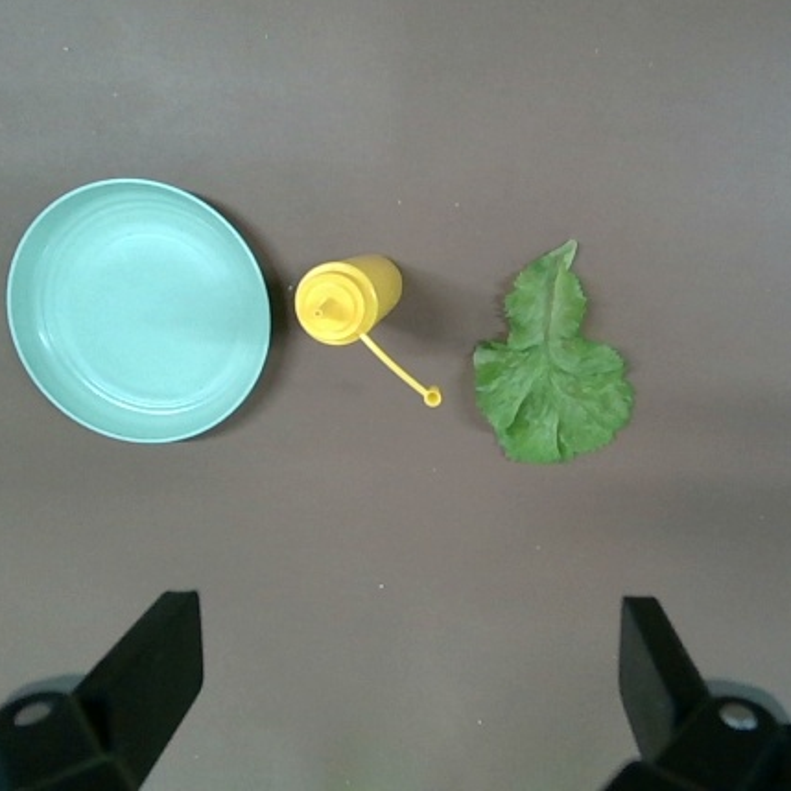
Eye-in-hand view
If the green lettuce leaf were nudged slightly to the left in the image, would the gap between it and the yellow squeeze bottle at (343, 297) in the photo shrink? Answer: yes
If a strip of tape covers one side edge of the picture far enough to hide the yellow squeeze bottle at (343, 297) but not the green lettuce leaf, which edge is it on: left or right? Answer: left
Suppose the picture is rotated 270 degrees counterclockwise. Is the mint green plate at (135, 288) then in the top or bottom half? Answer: top
